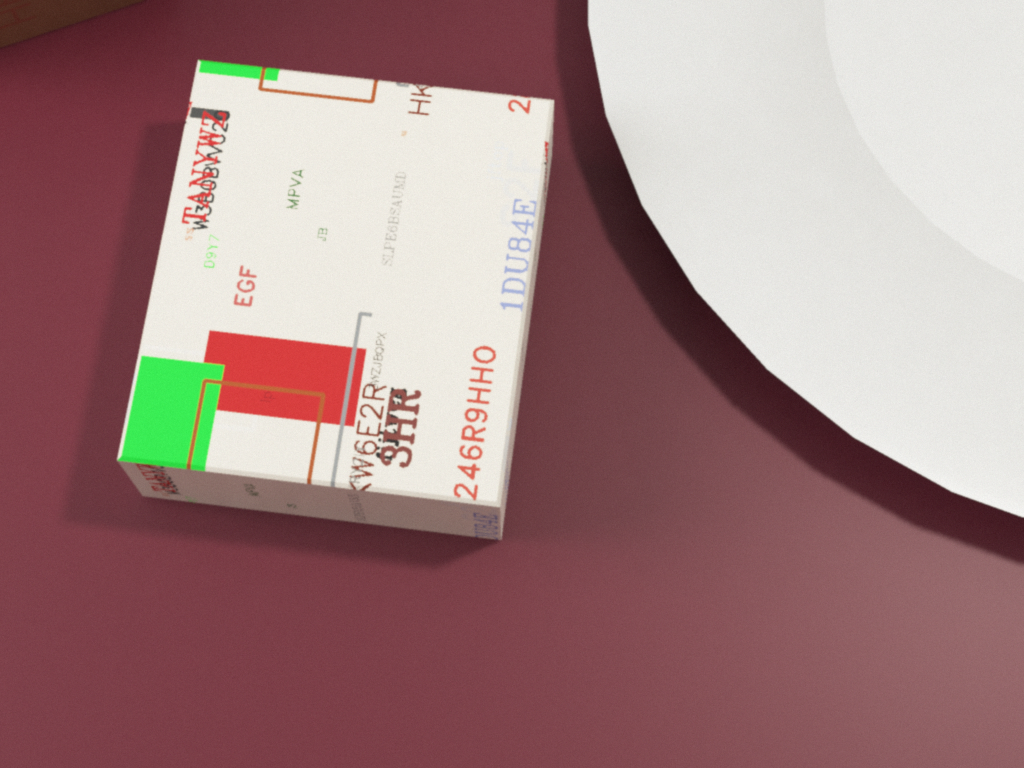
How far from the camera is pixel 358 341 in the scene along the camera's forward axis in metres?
0.37

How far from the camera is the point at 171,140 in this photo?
0.42 m

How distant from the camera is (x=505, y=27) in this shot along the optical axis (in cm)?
42.7

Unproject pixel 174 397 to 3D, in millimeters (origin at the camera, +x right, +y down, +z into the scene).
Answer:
(-67, 3, 369)

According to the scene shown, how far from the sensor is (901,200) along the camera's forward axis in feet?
1.34

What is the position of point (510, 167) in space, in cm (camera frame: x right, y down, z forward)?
(0.0, -4.5, 38.5)

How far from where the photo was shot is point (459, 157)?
1.266ft

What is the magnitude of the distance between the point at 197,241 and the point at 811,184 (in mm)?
132

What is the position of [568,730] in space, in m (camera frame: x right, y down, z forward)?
(0.011, 0.070, 0.376)

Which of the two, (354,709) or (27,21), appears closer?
(354,709)

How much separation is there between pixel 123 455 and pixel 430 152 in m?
0.09

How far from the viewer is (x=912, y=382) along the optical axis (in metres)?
0.39

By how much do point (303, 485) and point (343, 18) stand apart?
121 millimetres

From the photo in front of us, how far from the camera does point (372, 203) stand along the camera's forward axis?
38.2 cm

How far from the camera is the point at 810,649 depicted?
38.1cm

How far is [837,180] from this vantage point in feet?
1.33

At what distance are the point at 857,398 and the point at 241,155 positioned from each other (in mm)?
137

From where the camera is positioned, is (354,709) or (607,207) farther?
(607,207)

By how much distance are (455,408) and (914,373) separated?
0.10 m

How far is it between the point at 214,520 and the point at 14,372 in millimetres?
55
